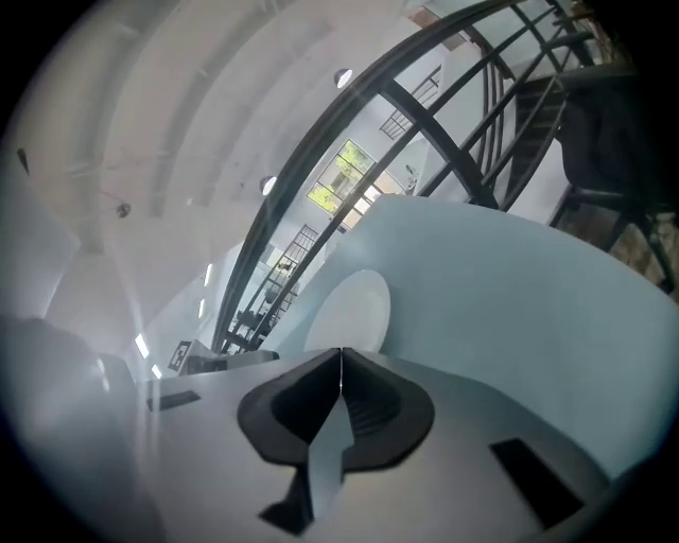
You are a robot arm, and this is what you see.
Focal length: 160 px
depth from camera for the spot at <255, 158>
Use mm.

From the viewpoint of this photo, the spot at <255, 158> is 4119 mm away.

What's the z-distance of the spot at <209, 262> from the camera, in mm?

From the lens, the spot at <209, 262> is about 2916 mm away.

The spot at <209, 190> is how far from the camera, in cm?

The spot at <209, 190> sits 339.3 cm from the camera.

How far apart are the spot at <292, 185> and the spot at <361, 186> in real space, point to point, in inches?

The estimated distance from the spot at <361, 186> to the spot at <292, 185> is 8.9 in.

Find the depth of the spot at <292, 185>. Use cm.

From where the picture was taken, the spot at <292, 185> is about 47.5 cm away.

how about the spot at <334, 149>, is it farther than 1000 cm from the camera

no

